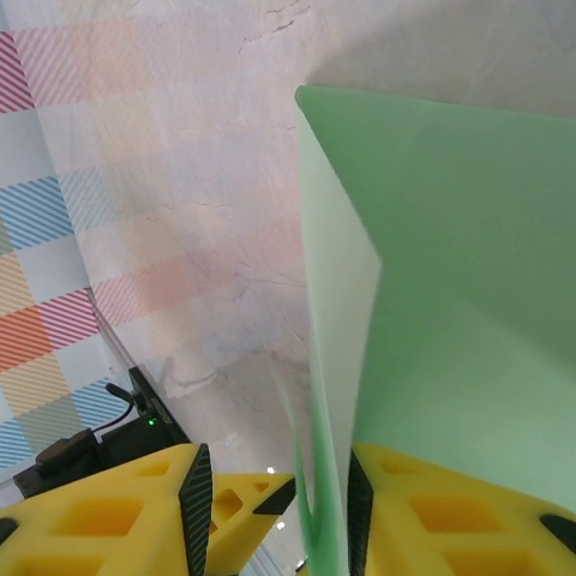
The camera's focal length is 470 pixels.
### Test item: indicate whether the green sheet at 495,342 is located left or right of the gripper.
right

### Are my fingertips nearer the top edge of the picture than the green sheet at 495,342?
no

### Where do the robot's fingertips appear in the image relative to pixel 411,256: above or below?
below

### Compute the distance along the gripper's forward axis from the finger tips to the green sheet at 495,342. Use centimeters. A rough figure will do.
2 centimeters

